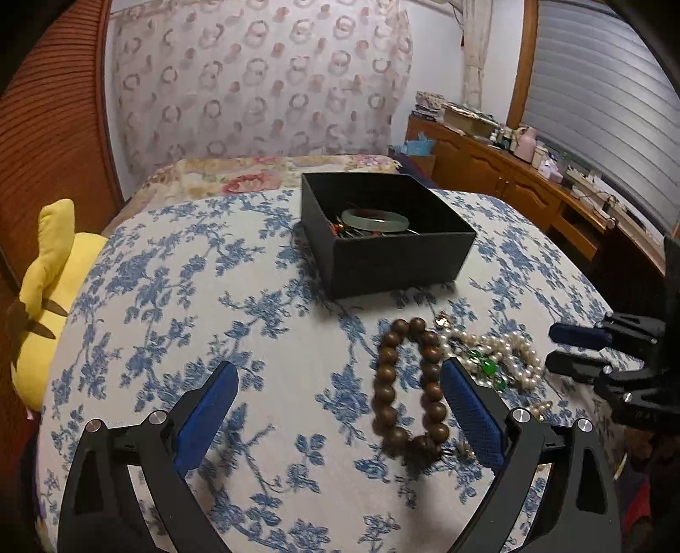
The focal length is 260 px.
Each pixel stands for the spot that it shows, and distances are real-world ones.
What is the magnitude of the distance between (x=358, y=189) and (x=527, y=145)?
1.668 m

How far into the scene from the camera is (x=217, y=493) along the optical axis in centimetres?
9.7

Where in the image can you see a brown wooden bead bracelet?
[407,383]

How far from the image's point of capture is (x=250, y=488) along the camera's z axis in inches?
4.05

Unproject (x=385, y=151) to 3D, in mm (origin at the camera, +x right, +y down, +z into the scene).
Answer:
(396, -1202, 2038)

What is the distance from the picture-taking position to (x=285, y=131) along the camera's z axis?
1.723 m

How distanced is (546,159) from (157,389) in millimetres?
1848

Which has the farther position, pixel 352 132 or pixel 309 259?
pixel 352 132

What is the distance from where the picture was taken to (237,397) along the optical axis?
141mm

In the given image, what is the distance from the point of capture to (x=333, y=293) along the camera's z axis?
20.0cm

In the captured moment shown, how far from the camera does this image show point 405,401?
15.0cm

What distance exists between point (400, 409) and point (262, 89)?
2.078 m

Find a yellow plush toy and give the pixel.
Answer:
(46,297)

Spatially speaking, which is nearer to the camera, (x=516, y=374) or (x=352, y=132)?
(x=516, y=374)

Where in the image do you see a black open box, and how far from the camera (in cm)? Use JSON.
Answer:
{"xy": [395, 255], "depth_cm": 18.8}

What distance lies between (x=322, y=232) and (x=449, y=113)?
77.16 inches

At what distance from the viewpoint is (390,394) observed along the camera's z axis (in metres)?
0.145

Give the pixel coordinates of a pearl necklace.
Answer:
(505,353)

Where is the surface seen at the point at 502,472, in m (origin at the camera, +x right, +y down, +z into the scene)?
(0.042, 0.047, 0.045)

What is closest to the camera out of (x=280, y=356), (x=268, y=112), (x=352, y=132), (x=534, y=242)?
(x=280, y=356)

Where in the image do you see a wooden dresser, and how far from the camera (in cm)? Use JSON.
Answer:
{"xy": [510, 179], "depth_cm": 117.5}

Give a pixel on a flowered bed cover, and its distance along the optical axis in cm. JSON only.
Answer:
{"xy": [254, 169], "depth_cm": 112.1}

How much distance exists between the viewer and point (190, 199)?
2.837 feet
